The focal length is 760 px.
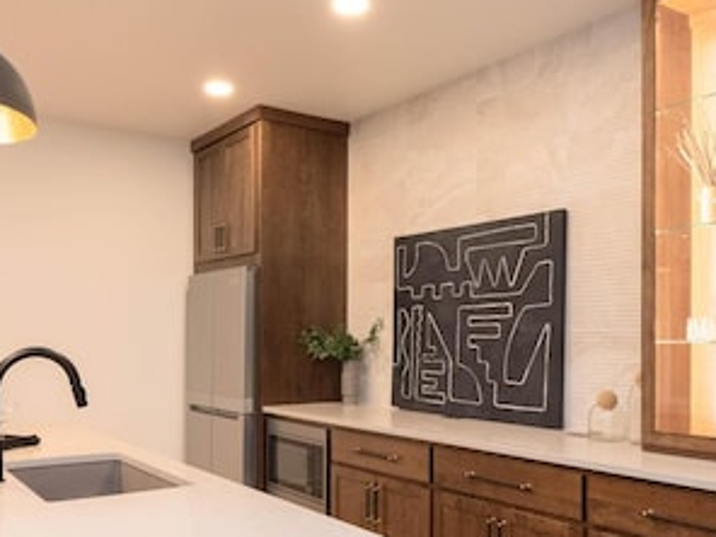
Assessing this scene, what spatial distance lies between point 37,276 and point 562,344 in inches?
129

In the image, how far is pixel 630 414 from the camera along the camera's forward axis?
10.2 ft

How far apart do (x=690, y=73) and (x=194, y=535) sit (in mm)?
2359

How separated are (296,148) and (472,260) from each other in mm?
1479

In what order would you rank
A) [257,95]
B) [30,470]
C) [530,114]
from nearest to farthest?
1. [30,470]
2. [530,114]
3. [257,95]

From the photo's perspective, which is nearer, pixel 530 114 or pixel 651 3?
pixel 651 3

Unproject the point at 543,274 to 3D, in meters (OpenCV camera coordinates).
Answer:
(0.86, 0.04, 3.53)

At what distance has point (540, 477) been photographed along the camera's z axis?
2.73 meters

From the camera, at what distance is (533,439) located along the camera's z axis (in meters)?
3.14

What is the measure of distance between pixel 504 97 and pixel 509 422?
63.6 inches

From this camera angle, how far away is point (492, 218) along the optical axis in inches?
154

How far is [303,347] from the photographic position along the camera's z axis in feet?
15.2

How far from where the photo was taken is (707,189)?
2.69 m

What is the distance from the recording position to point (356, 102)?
4.60 m

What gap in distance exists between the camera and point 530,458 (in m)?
2.74

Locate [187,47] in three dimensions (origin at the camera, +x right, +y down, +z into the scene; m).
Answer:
(-0.81, -1.04, 3.73)

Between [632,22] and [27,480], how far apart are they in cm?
296

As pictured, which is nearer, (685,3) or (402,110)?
(685,3)

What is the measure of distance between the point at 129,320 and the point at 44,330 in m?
0.54

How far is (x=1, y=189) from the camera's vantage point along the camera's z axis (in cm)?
475

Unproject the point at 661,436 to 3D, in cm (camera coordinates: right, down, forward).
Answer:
(110, 61, 269)

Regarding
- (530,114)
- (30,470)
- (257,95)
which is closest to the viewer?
(30,470)

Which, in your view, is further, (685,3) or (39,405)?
(39,405)
